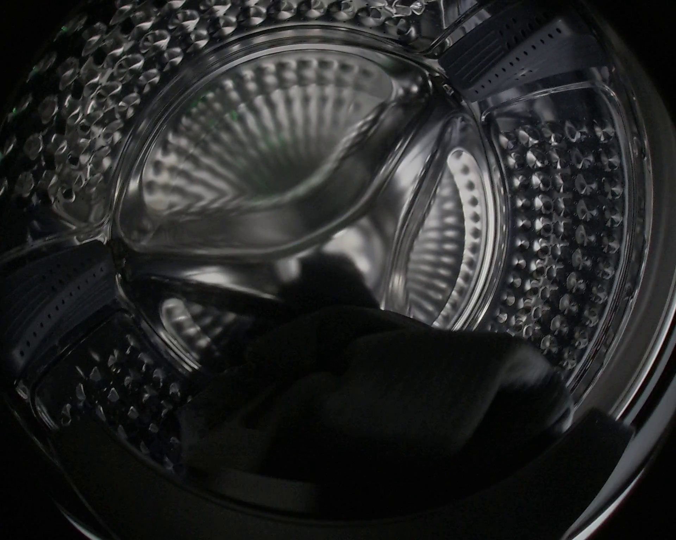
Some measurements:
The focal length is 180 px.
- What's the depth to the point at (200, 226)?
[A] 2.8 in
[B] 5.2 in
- [B]
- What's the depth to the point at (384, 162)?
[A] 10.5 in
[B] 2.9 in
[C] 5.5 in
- [C]
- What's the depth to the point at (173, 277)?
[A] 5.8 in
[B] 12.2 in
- [A]
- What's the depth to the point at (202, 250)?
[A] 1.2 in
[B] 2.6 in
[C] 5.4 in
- [C]
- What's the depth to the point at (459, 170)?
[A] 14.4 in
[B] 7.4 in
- [B]
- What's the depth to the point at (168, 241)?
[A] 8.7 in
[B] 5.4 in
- [B]
